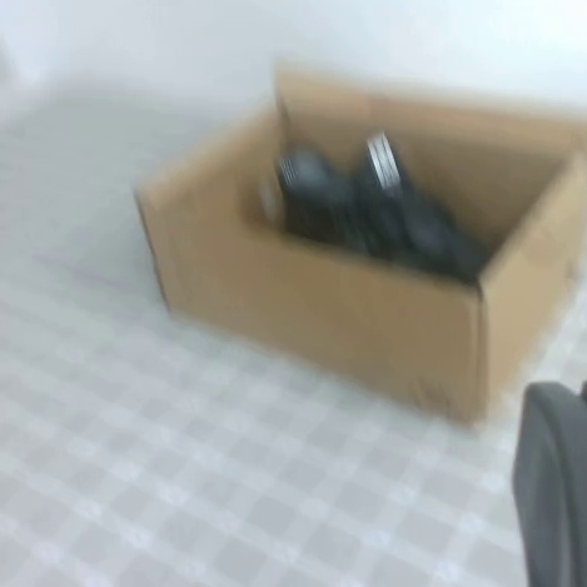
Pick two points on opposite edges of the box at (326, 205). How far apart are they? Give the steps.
Physical span ≈ 35.5 cm
Endpoints: (191, 155), (565, 295)
Span in the image = √((565 - 191)² + (295 - 155)²) = 399 px
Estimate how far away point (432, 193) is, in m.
0.728
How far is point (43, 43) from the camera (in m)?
1.240
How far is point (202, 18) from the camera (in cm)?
103.0
